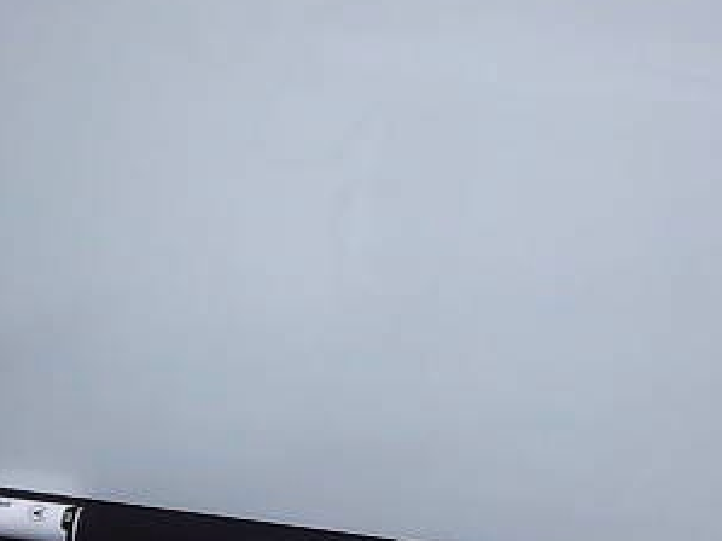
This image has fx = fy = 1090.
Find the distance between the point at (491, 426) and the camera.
The point at (491, 426) sits about 43.9cm away.
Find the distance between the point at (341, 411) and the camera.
The point at (341, 411) sits about 43.8cm away.
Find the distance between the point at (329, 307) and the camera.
The point at (329, 307) sits about 41.8cm away.
